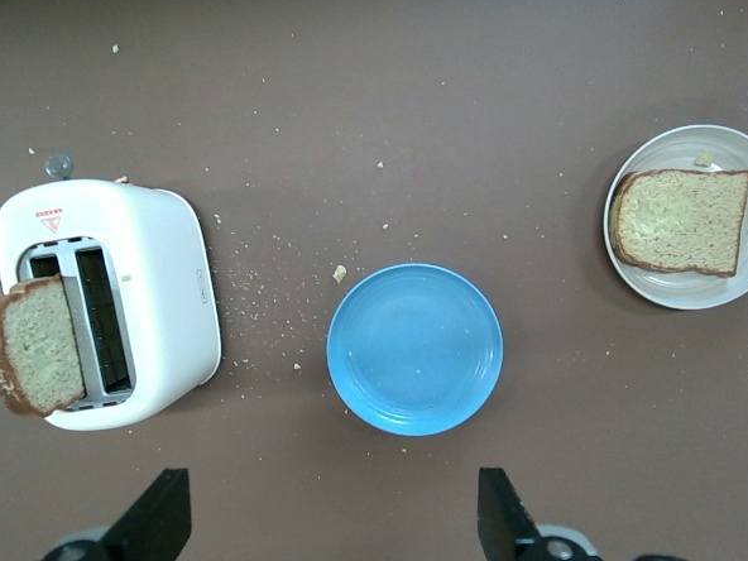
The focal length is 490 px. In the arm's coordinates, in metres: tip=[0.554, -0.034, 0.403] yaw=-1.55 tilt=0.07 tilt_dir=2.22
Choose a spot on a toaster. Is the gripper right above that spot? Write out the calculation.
Toaster: at (148, 276)
Spot straight below the gripper: (378, 302)
Error right in the image ≈ -0.195 m
Error up in the image ≈ 0.046 m
Image right, in the arm's axes = (cos(yaw), sin(yaw)) = (cos(-1.55), sin(-1.55)) = (0.021, -1.000)
Image up, in the arm's axes = (-sin(yaw), cos(yaw)) = (1.000, 0.021)
Move = error right · image right + error up · image up = -0.195 · (0.021, -1.000) + 0.046 · (1.000, 0.021) = (0.042, 0.196) m
New position = tip + move = (0.554, -0.034) + (0.042, 0.196) = (0.596, 0.162) m
Distance to move = √(0.042² + 0.196²) = 0.200 m
Lined up (within 0.02 m)? 0.200 ≥ 0.02, so no
